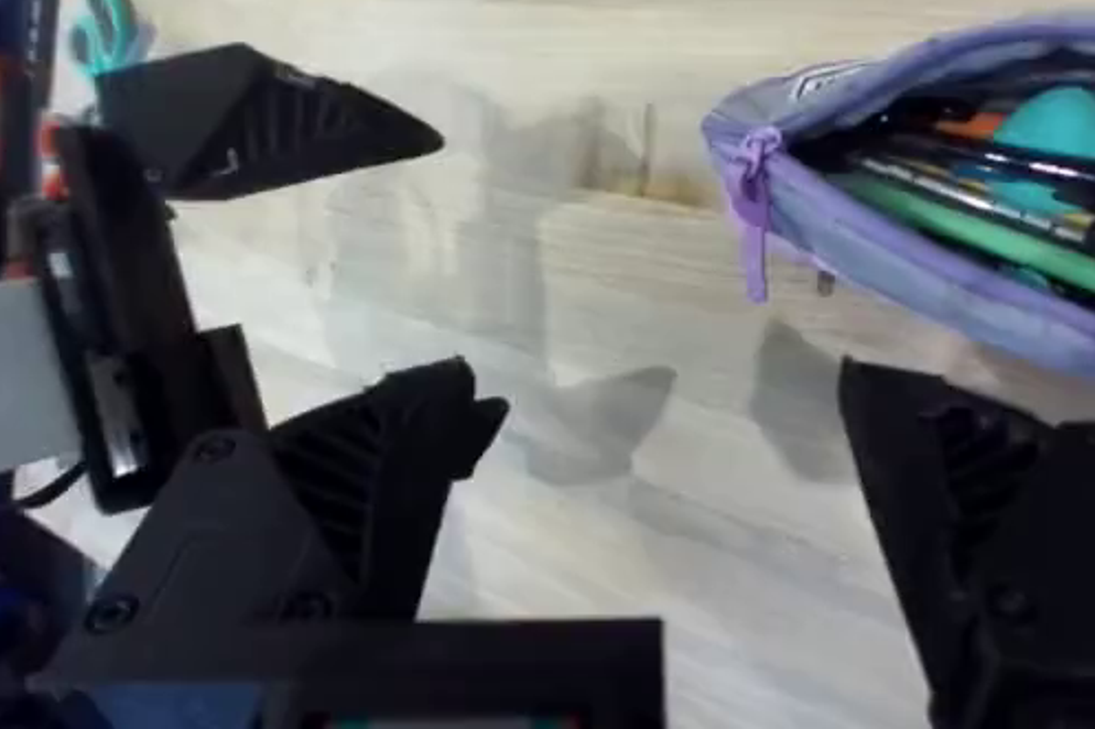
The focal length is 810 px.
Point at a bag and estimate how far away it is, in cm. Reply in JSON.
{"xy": [1041, 179], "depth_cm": 27.6}
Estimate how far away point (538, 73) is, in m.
0.43
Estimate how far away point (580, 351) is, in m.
0.42
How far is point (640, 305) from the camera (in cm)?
40.1
